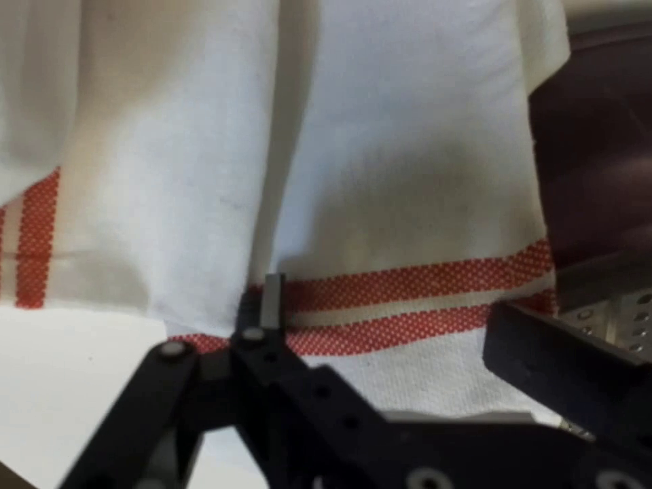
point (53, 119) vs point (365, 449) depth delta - 58 millimetres
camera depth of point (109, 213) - 162 millimetres
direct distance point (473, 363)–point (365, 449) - 93 millimetres
